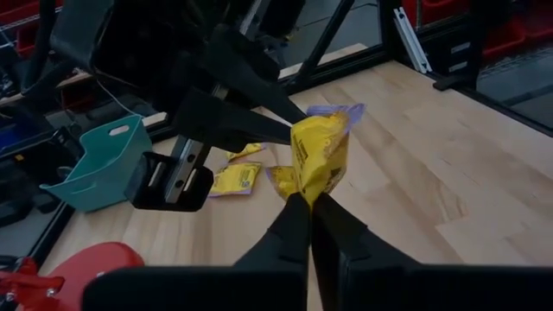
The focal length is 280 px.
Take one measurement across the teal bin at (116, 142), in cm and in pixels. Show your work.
Real size ~ 19.6 cm
Opposite edges: (71, 205), (142, 121)
Size in the image = sqrt((142 - 71)**2 + (205 - 121)**2) = 110 px
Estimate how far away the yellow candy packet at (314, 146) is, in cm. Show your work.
Real size ~ 2.4 cm
Opposite edges: (291, 133), (346, 164)
Size in the image = sqrt((346 - 291)**2 + (164 - 133)**2) = 63 px
Distance = focal length * real size / size in the image = 280 * 2.4 / 63 = 10.7 cm
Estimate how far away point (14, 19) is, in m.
2.751
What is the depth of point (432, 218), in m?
0.304
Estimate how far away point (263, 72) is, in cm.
18.2
